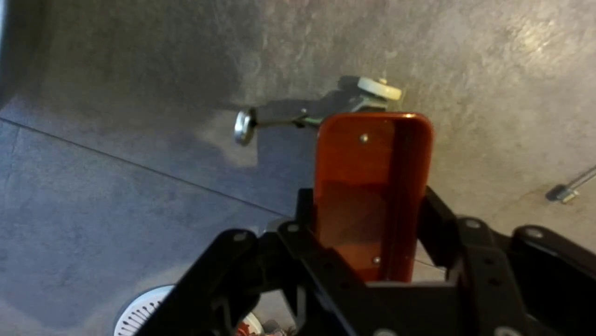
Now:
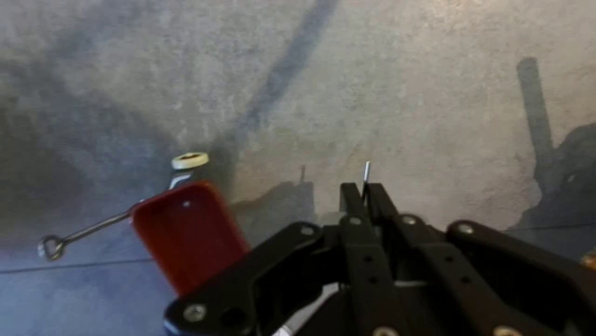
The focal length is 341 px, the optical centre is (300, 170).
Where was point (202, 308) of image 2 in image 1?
on the gripper
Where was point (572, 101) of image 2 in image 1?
out of view
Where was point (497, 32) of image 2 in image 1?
out of view
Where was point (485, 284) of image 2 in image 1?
on the gripper
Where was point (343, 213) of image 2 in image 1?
on the gripper
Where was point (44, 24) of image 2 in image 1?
out of view
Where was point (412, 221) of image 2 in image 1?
on the gripper
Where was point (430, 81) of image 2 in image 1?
out of view
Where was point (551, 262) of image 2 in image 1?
on the gripper
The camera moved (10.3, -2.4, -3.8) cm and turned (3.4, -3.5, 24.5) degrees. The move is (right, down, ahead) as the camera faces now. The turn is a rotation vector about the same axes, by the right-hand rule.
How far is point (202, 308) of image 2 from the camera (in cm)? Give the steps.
Match in image 1: it moves with the camera, so can't triangulate
Depth ≈ 8.6 cm
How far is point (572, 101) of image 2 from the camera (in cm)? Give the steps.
Match in image 1: out of view, so can't triangulate
Depth ≈ 21.9 cm
